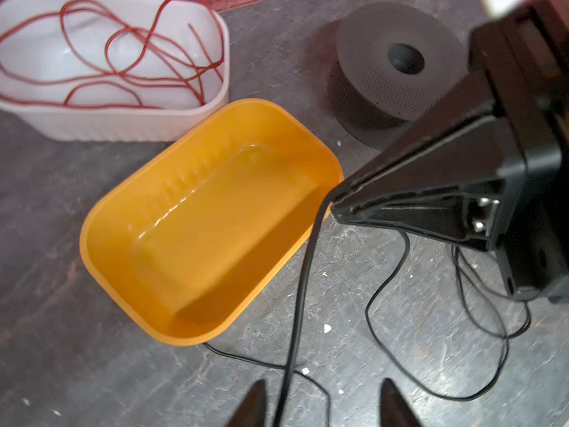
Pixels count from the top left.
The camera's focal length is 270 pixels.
Which sideways error, right or left from the camera's view, does the grey spool have when the gripper is the reference?
Answer: right
If you push the grey spool toward the centre of the photo, on which side of it are you, left or right?
Answer: right
